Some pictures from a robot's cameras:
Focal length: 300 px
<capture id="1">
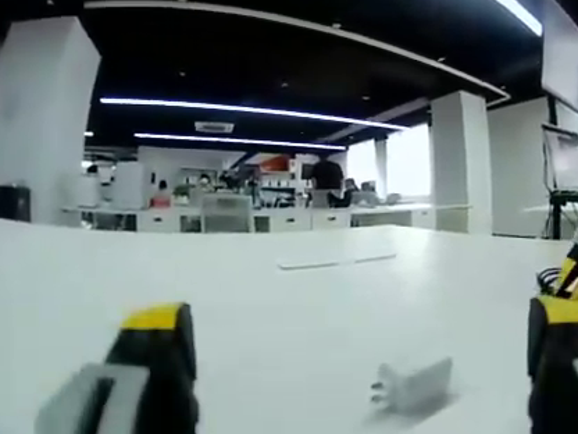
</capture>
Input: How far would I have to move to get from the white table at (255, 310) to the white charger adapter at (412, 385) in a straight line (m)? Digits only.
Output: 0.27
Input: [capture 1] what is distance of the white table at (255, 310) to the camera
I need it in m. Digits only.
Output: 0.40
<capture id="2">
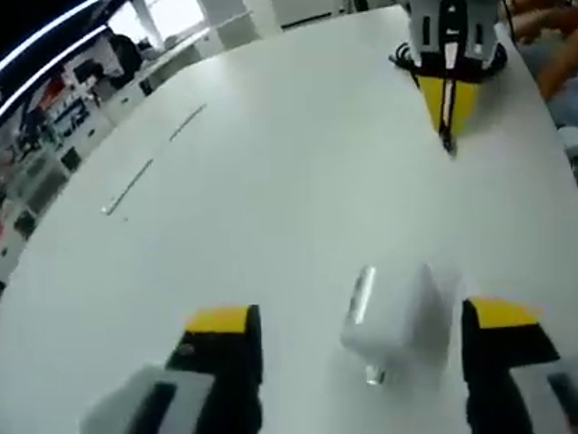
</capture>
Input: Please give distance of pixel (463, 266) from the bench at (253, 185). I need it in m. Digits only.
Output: 0.21
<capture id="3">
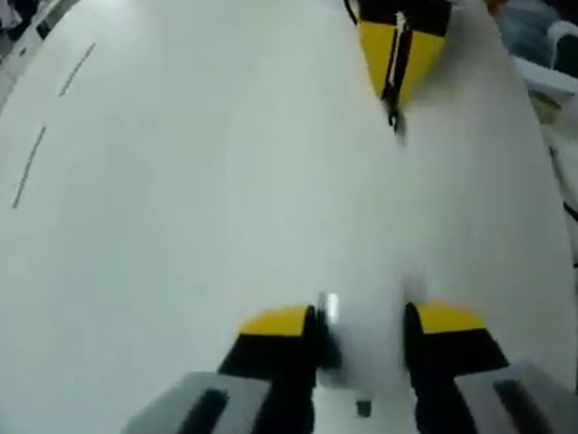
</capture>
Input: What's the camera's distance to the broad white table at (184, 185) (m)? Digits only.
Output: 0.19
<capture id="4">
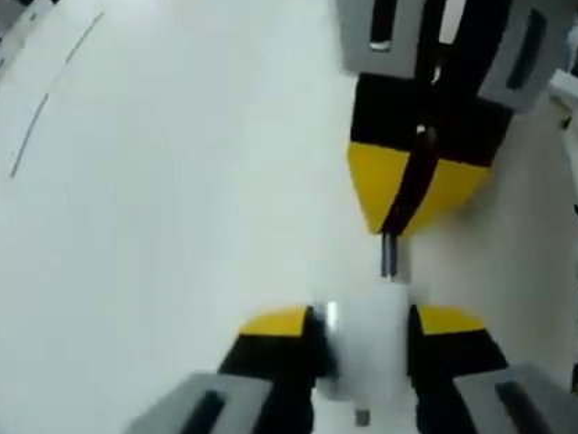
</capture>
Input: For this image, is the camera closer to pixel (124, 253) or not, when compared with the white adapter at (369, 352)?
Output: No
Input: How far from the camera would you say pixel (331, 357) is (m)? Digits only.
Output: 0.10
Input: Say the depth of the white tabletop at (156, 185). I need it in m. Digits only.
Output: 0.18
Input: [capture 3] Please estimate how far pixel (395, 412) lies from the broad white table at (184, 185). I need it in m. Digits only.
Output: 0.18
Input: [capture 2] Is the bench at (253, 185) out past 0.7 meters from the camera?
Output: No
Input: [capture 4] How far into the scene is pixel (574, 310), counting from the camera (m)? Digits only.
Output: 0.10
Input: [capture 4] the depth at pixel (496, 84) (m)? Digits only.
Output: 0.06
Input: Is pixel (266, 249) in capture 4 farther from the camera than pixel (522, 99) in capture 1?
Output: No
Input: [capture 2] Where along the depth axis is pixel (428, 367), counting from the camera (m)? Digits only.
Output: 0.13
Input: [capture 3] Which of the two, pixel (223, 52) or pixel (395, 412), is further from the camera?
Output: pixel (223, 52)
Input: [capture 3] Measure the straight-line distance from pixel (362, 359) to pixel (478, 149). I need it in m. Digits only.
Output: 0.13
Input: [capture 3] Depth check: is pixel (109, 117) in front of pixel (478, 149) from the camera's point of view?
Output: No
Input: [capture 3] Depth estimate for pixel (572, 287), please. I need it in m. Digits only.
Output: 0.10
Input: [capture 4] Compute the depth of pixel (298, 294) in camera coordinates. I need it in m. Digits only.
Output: 0.14
